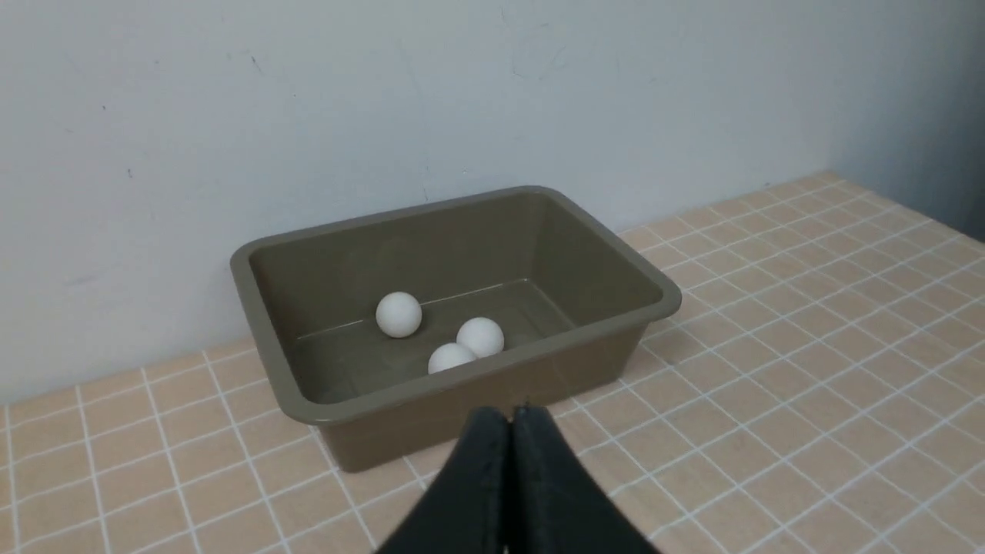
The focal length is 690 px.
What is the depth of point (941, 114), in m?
1.007
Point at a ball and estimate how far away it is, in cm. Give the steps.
Pixel: (398, 308)
Edge pixels: (382, 298), (415, 331)
Size in the image = sqrt((415 - 382)^2 + (331 - 298)^2) = 47 px
True size ≈ 4.0 cm
Distance = focal length * true size / size in the image = 690 * 4.0 / 47 = 58.7 cm
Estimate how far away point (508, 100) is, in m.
0.634
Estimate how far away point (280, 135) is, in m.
0.549
